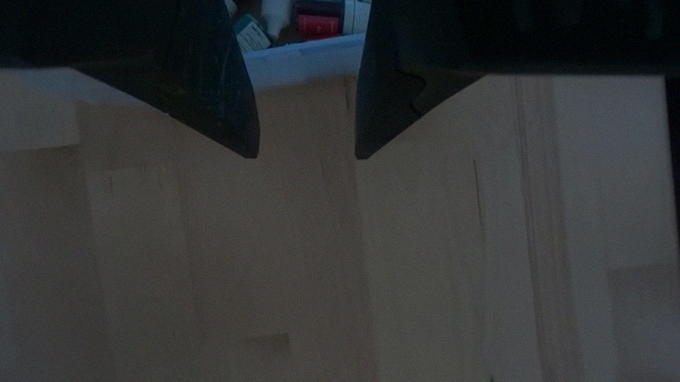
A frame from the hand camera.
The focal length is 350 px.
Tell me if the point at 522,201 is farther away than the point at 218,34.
yes
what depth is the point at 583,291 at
0.193m
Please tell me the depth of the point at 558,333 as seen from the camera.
0.191m
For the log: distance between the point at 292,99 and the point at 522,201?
0.138m
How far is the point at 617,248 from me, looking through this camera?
0.194m
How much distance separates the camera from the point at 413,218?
0.188m
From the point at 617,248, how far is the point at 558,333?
0.059m
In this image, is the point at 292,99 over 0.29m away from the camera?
no
